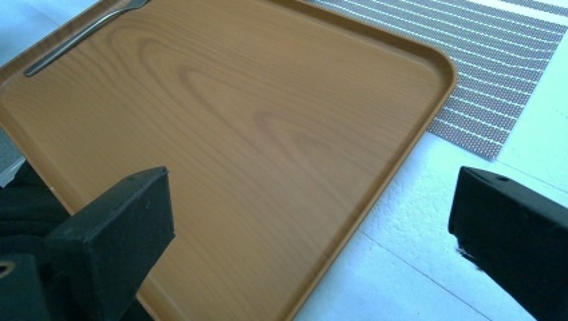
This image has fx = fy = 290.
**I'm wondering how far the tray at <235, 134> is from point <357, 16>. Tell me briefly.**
Approximately 16.7 cm.

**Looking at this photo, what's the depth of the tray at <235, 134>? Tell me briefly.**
Looks like 22.4 cm.

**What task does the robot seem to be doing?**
Possibly picking up or placing cutlery on a tray

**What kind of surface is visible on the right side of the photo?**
It is a pale, whitish surface with thin seams, partly covered by a grey striped woven mat.

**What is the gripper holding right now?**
Nothing

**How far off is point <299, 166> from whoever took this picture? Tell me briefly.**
Roughly 20.2 cm from the viewpoint.

